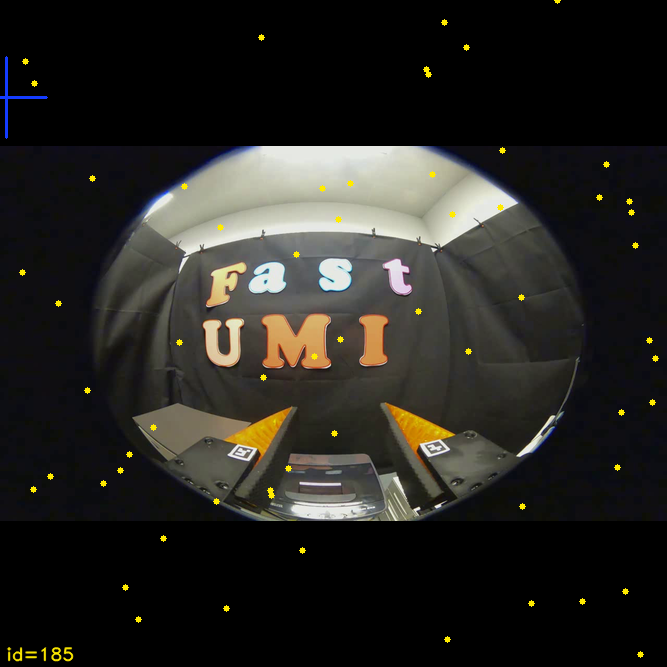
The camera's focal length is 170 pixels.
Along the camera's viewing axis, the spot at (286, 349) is 86.8 cm out.
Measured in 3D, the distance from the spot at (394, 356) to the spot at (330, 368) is 37.7 cm.
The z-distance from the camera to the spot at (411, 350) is 95.0 cm.
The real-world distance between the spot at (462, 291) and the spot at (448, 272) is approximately 21.6 cm.
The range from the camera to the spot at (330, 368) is 88.7 cm.
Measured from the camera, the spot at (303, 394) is 85.7 cm away.
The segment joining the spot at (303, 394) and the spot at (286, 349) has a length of 29.6 cm.
